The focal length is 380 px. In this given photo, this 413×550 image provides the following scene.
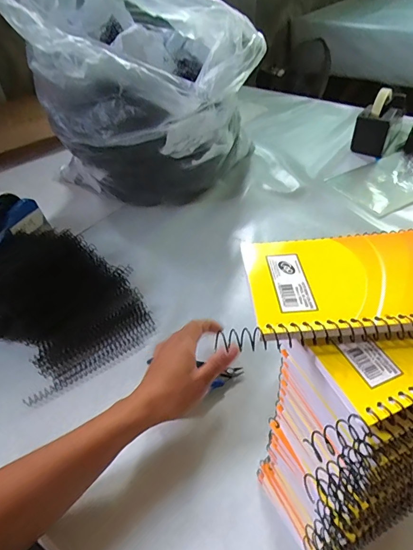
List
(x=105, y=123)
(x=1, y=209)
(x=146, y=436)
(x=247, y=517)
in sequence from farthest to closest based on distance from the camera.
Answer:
1. (x=1, y=209)
2. (x=105, y=123)
3. (x=146, y=436)
4. (x=247, y=517)

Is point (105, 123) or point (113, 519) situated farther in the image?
point (105, 123)

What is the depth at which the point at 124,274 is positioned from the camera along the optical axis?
0.602 m

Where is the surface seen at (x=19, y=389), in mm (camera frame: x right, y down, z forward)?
(-234, 144, 486)

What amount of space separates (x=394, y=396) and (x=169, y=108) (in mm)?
530

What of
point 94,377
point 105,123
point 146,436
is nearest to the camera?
point 146,436

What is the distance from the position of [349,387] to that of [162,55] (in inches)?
24.88

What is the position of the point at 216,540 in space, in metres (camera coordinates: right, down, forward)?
(0.010, 0.254, 0.361)

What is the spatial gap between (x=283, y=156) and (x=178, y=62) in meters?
0.366

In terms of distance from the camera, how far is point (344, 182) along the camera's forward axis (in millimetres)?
835

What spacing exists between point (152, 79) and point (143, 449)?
492 mm

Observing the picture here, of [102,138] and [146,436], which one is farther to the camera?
[102,138]

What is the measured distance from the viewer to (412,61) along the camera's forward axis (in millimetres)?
1822

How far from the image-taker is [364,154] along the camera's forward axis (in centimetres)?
90.6

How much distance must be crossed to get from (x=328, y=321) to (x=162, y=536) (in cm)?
30.5

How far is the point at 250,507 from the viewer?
14.79 inches

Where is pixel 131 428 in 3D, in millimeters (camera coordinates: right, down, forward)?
(-73, 150, 371)

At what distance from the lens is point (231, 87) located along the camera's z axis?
1.921 ft

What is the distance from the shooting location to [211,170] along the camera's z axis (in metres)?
0.739

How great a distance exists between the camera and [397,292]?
0.669ft

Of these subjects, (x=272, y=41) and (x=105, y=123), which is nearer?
(x=105, y=123)

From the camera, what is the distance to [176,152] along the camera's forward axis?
65.2cm

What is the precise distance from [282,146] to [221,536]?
33.69 inches
